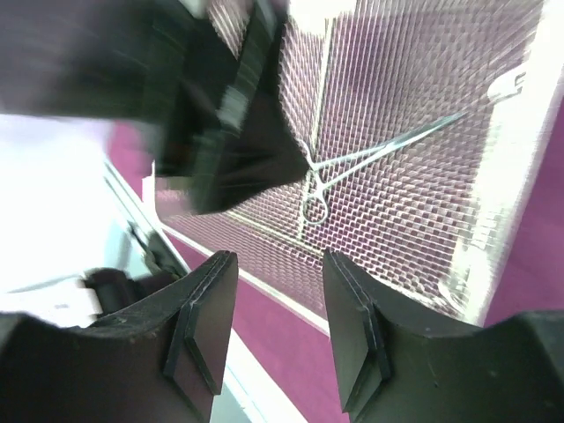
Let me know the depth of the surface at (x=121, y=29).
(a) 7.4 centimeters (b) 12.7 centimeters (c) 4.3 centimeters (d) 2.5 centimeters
(b) 12.7 centimeters
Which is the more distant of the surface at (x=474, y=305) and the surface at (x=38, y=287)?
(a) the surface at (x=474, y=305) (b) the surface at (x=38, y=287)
(b) the surface at (x=38, y=287)
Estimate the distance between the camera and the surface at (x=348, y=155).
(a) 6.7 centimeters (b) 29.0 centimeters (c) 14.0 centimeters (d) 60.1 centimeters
(b) 29.0 centimeters
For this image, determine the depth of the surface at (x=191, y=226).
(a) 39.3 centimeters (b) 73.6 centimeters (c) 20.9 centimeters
(a) 39.3 centimeters
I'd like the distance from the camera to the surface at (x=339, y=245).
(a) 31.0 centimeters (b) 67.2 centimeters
(a) 31.0 centimeters
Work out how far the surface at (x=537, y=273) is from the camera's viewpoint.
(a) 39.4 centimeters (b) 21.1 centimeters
(b) 21.1 centimeters
